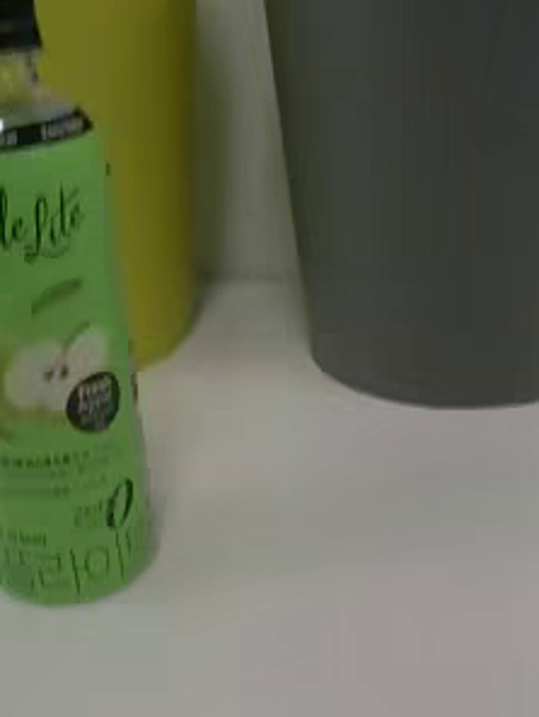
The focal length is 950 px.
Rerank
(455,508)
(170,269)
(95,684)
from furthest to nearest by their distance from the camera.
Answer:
(170,269) → (455,508) → (95,684)

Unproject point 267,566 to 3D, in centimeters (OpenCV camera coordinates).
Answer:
(-0.1, 7.9, 35.4)

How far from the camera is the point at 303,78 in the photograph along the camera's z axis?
0.424 m

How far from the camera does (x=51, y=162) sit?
27.5 cm

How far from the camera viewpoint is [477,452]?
42.1cm

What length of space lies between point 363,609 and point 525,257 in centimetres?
18.2

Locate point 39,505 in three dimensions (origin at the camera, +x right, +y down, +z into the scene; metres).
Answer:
(-0.077, 0.050, 0.315)

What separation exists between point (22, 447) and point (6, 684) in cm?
7.7

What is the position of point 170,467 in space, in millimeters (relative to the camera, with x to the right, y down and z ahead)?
(-44, 49, 422)

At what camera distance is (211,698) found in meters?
0.292

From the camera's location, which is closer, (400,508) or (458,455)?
(400,508)

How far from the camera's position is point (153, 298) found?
0.508m

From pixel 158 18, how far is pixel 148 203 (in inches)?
3.46

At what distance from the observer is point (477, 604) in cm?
32.8

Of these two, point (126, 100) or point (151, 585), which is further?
point (126, 100)

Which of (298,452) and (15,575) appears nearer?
(15,575)

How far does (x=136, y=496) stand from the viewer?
33.9 centimetres

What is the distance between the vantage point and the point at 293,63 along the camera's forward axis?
1.398 feet

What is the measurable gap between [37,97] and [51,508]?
0.131 m

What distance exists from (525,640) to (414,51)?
0.753 feet

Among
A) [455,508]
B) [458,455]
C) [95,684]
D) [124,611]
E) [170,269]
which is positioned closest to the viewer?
[95,684]

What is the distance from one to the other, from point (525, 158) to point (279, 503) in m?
0.177

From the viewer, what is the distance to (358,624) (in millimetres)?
321
